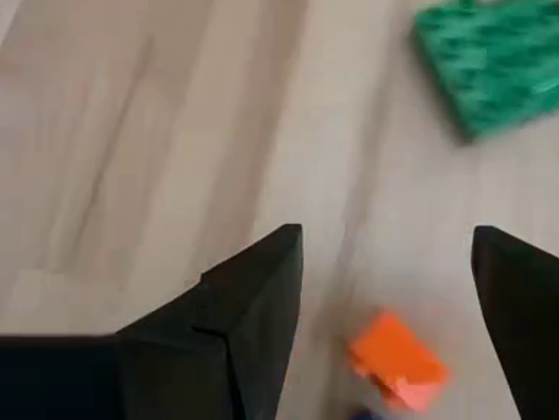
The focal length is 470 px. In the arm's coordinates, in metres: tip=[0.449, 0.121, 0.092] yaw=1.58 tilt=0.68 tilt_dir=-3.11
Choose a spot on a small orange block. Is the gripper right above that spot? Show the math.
Small orange block: at (395, 359)
Spot straight below the gripper: (377, 274)
Gap right in the image ≈ 0.006 m
Gap up in the image ≈ -0.031 m
Image right, in the arm's axes = (cos(yaw), sin(yaw)) = (cos(1.58), sin(1.58)) = (-0.009, 1.000)
Image up, in the arm's axes = (-sin(yaw), cos(yaw)) = (-1.000, -0.009)
Move = gap right × image right + gap up × image up = 0.006 × (-0.009, 1.000) + (-0.031) × (-1.000, -0.009) = (0.031, 0.006) m
Goal = tip + move = (0.449, 0.121) + (0.031, 0.006) = (0.480, 0.127) m
Distance to move = √(0.031² + 0.006²) = 0.032 m
Lined up (within 0.02 m)? 0.032 ≥ 0.02, so no
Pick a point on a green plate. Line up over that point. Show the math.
Green plate: at (506, 42)
Spot straight below the gripper: (377, 274)
Gap right in the image ≈ 0.057 m
Gap up in the image ≈ 0.097 m
Image right, in the arm's axes = (cos(yaw), sin(yaw)) = (cos(1.58), sin(1.58)) = (-0.009, 1.000)
Image up, in the arm's axes = (-sin(yaw), cos(yaw)) = (-1.000, -0.009)
Move = gap right × image right + gap up × image up = 0.057 × (-0.009, 1.000) + 0.097 × (-1.000, -0.009) = (-0.098, 0.056) m
Goal = tip + move = (0.449, 0.121) + (-0.098, 0.056) = (0.351, 0.177) m
Distance to move = √((-0.098)² + 0.056²) = 0.113 m
Lined up to begin with (within 0.02 m)? 0.113 ≥ 0.02, so no
